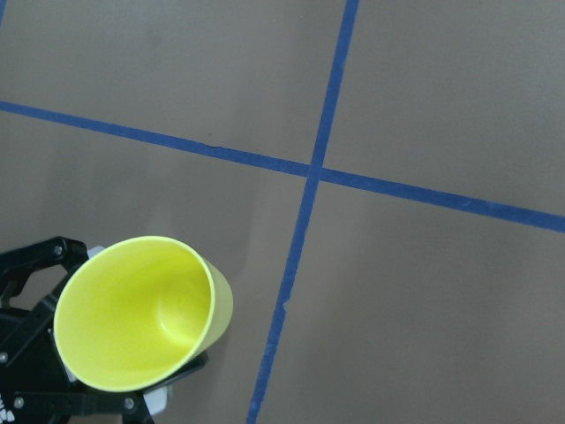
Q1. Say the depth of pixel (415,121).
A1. about 29.3 cm

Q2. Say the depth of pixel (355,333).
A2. about 29.7 cm

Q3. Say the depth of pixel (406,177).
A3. about 29.2 cm

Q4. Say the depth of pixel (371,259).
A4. about 29.6 cm

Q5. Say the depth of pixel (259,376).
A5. about 31.9 cm

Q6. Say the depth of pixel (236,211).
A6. about 33.6 cm

